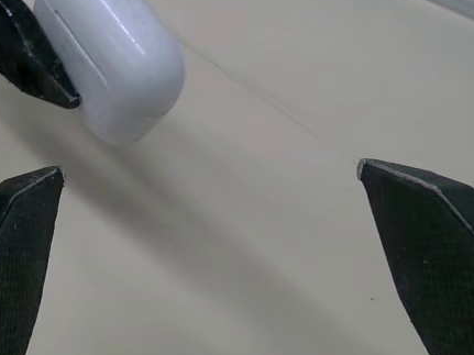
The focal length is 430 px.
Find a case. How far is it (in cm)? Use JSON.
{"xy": [109, 41], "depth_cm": 11.7}
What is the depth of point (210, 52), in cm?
34.5
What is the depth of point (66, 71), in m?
0.130
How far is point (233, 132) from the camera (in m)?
0.295
